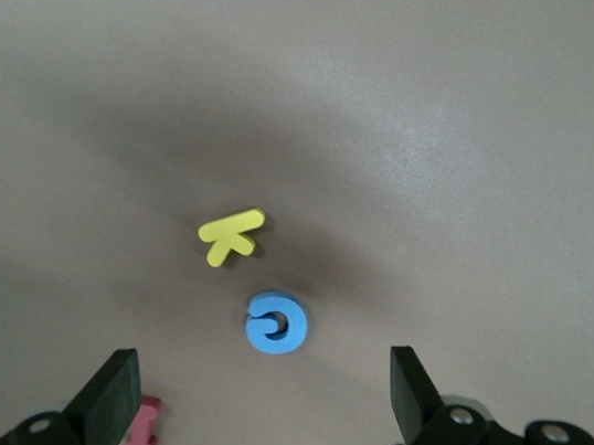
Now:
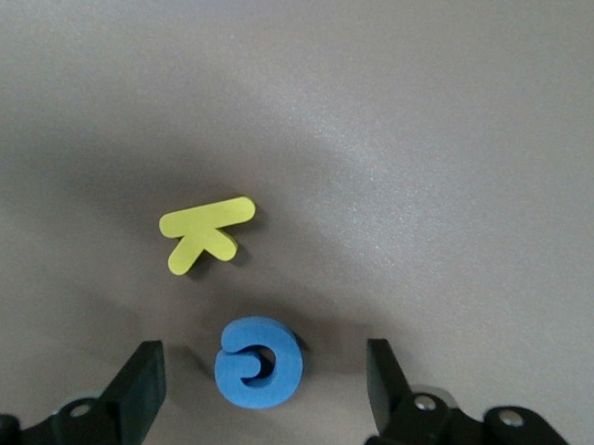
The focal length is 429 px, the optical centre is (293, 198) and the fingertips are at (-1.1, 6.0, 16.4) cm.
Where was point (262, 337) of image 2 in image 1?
[277, 306]
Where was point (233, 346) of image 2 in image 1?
[256, 312]
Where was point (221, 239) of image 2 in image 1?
[242, 240]
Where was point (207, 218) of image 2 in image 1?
[230, 226]
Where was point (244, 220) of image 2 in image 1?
[257, 226]
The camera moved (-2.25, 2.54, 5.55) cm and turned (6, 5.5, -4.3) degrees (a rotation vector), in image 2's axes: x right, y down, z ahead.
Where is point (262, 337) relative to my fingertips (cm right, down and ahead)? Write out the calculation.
In image 1: (277, 306)
Lens distortion: small
Without the rotation = (277, 306) rotated by (-6, -5.5, 4.3) degrees = (224, 353)
Parallax in x = 224 - 262 = -38 px
Pixels from centre = 224 - 293 = -69 px
Depth = (focal length × move right - pixels from centre × move ahead) / parallax = (429 × (-2.25) - (-69) × 5.55) / (-38) = (-965.25 - (-382.95)) / (-38) = -582.3 / (-38) = 15.3 cm
Right of the camera = (x - centre x) × depth / focal length = (262 - 293) × 15.3 / 429 = -1.1 cm
Down from the camera = (y - centre y) × depth / focal length = (337 - 198) × 15.3 / 429 = 5.0 cm
Offset = (right, down, depth) - fingertips = (-1.1, 5.0, 15.3) - (-1.1, 6.0, 16.4) = (0.0, -1.0, -1.1) cm
Is that point where the fingertips would close? maybe
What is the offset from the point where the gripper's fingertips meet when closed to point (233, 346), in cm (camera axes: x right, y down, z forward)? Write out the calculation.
In image 1: (256, 312)
Lens distortion: small
Without the rotation = (256, 312) rotated by (-6, -5.5, 4.3) degrees = (201, 359)
Parallax in x = 201 - 233 = -32 px
Pixels from centre = 201 - 293 = -92 px
Depth = (focal length × move right - pixels from centre × move ahead) / parallax = (429 × (-2.25) - (-92) × 5.55) / (-32) = (-965.25 - (-510.6)) / (-32) = -454.65 / (-32) = 14.2 cm
Right of the camera = (x - centre x) × depth / focal length = (233 - 293) × 14.2 / 429 = -2.0 cm
Down from the camera = (y - centre y) × depth / focal length = (346 - 198) × 14.2 / 429 = 4.9 cm
Offset = (right, down, depth) - fingertips = (-2.0, 4.9, 14.2) - (-1.1, 6.0, 16.4) = (-0.9, -1.1, -2.2) cm
Is that point where the fingertips would close? maybe
